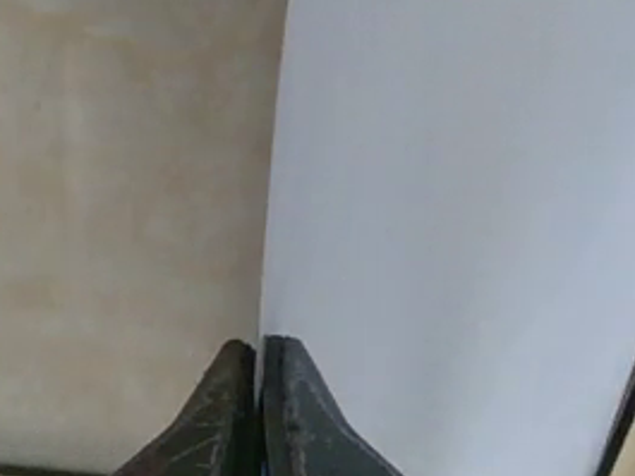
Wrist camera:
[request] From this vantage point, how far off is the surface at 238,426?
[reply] 10.6 centimeters
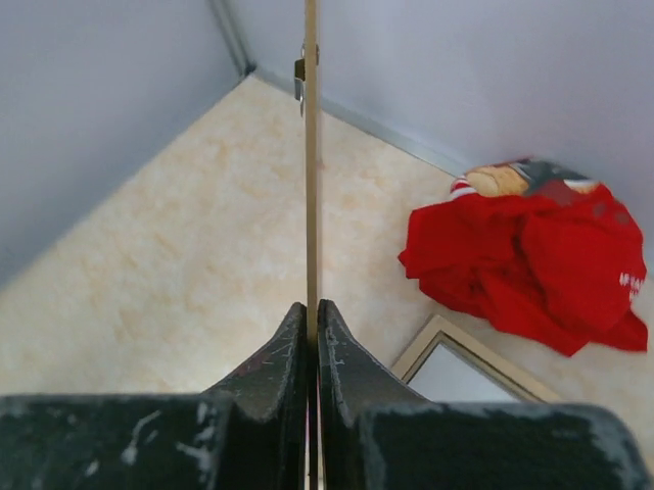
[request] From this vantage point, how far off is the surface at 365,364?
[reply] 9.1 centimeters
